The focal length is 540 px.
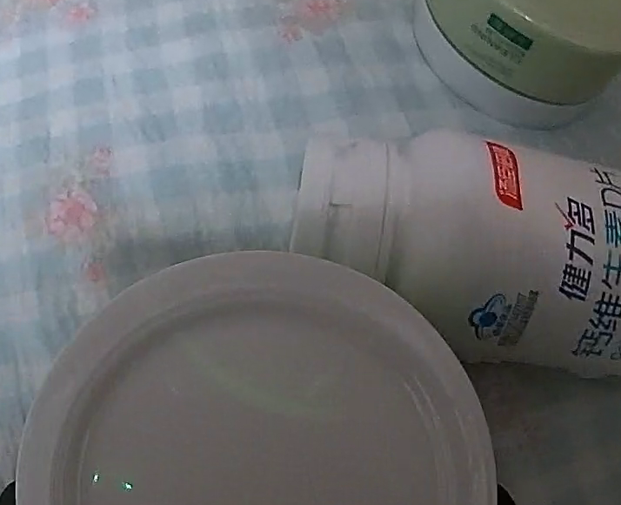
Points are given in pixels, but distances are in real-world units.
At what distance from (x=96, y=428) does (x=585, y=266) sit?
108mm

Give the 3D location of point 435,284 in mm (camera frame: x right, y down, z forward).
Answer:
(27, 7, 114)

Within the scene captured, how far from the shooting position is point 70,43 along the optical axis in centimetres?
14.8

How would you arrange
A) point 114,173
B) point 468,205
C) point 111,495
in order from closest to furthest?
point 111,495
point 468,205
point 114,173

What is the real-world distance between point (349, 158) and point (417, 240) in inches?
0.93

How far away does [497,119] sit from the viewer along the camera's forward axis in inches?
6.22

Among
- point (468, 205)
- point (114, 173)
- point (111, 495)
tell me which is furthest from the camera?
point (114, 173)

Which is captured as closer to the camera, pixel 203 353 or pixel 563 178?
pixel 203 353

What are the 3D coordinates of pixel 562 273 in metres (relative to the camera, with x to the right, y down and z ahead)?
(0.058, 0.004, 0.112)

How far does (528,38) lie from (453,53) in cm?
2.5

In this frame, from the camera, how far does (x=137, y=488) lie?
0.249 feet

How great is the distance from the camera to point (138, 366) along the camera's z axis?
83 mm

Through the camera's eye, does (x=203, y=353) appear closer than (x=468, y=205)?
Yes

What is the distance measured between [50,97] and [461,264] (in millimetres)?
124

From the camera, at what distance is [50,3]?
0.153m

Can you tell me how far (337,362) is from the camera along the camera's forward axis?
3.42 inches

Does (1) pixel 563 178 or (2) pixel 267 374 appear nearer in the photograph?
(2) pixel 267 374

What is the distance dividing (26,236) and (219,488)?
0.299ft

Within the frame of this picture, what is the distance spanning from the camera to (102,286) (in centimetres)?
12.7

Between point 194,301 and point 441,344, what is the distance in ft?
0.140

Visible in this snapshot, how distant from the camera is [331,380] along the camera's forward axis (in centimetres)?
8.6

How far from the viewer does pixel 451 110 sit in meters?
0.156

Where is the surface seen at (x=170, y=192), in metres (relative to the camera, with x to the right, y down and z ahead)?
(-0.036, -0.016, 0.136)
